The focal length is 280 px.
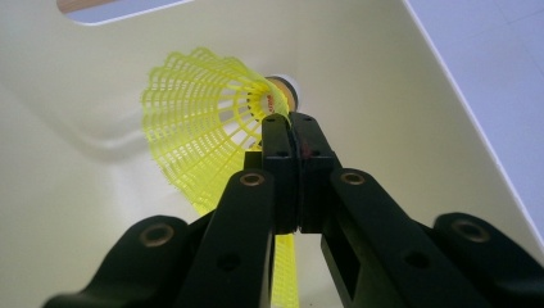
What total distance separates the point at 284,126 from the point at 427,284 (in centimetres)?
8.0

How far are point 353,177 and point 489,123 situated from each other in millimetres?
263

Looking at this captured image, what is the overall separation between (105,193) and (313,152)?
188mm

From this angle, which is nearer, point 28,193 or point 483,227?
point 483,227

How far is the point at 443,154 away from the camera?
10.00 inches

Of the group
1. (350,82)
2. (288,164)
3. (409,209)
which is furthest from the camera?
(350,82)

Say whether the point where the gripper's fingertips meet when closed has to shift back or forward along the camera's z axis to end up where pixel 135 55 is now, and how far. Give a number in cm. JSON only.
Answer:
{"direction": "forward", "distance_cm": 7.7}

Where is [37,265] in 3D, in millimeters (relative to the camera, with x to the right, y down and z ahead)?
(-168, 79, 198)

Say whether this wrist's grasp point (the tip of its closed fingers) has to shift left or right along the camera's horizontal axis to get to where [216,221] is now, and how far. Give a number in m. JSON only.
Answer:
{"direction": "left", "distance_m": 0.018}

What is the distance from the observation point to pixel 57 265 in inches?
7.83

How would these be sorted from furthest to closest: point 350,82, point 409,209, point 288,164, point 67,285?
1. point 350,82
2. point 409,209
3. point 67,285
4. point 288,164

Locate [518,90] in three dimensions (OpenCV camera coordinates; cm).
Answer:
(24.8, -6.4, 27.7)

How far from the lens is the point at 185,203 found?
0.217m

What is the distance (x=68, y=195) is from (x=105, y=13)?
0.165m

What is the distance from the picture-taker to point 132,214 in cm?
21.1

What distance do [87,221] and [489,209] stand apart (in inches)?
13.15

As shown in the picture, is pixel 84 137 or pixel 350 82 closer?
pixel 84 137

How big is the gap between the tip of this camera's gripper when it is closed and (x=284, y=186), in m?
0.024

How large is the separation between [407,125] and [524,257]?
0.222 metres

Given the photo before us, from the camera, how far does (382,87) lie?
0.263 m

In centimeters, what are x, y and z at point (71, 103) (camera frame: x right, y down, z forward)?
(-13.9, -3.5, 19.1)

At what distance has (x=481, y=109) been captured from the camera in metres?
0.269

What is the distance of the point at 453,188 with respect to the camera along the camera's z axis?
0.813 ft

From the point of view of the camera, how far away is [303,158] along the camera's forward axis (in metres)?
0.088

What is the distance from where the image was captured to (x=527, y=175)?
0.258m

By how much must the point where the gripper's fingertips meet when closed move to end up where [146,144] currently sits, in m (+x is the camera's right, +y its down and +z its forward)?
(-0.105, -0.003, 0.116)

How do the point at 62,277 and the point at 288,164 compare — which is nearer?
the point at 288,164
